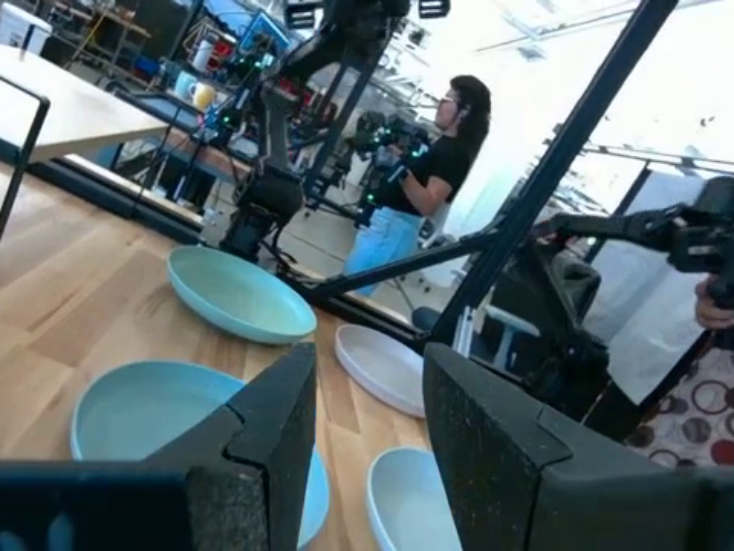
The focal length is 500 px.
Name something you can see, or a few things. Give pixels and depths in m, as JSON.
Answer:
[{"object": "person", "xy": [428, 169], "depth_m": 2.213}]

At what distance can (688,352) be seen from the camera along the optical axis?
1806 mm

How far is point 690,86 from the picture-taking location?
3.448 m

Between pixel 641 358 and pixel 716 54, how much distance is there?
8.122 feet

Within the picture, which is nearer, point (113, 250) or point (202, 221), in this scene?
point (113, 250)

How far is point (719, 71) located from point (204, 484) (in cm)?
415.0

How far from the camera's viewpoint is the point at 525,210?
30.71 inches

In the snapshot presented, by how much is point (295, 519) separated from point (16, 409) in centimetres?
31.2

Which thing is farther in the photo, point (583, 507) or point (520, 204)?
point (520, 204)

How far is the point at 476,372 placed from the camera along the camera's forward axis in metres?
0.089

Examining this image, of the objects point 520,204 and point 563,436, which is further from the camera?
point 520,204

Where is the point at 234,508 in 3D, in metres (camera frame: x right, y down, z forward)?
(-0.012, 0.021, 0.043)

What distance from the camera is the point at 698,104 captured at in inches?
133.17

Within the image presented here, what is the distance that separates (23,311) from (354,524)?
320 mm

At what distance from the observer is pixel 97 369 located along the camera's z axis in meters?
0.376

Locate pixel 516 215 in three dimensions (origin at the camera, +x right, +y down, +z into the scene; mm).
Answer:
(228, -94, 784)

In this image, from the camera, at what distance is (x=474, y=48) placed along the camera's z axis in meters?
4.342

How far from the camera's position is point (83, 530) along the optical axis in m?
0.034
